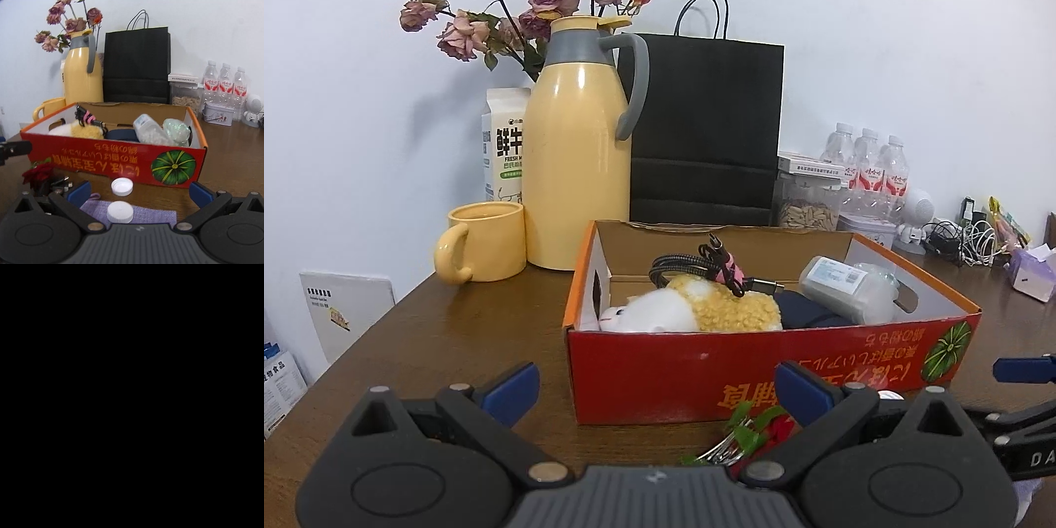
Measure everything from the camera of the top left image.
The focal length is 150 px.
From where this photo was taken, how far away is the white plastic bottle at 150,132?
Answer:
258 mm.
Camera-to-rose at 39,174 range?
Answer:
182 mm.
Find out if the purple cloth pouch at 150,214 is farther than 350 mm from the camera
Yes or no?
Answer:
No.
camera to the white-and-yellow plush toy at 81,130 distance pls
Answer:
283 mm.
